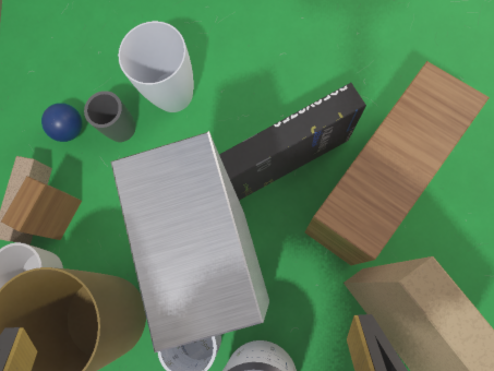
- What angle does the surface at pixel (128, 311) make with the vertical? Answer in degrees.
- approx. 2°
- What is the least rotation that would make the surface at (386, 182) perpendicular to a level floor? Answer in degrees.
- approx. 90°
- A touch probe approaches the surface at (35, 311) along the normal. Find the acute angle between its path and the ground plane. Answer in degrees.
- approx. 2°
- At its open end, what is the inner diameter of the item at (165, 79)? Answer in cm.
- approx. 5.8 centimetres
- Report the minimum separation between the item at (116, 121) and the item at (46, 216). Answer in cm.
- approx. 6.9 centimetres
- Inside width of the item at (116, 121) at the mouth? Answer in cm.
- approx. 3.1 centimetres
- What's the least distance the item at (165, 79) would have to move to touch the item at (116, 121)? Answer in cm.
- approx. 1.9 centimetres
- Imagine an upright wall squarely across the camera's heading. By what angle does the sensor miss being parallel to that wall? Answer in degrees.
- approx. 76°
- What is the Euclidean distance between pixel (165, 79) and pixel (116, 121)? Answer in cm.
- approx. 8.2 centimetres
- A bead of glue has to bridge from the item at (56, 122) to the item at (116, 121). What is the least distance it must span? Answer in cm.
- approx. 1.8 centimetres
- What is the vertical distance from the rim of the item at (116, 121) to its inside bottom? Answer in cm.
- approx. 4.5 centimetres
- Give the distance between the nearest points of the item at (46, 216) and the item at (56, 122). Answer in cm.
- approx. 5.1 centimetres
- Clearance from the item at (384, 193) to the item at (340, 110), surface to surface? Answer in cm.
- approx. 1.8 centimetres
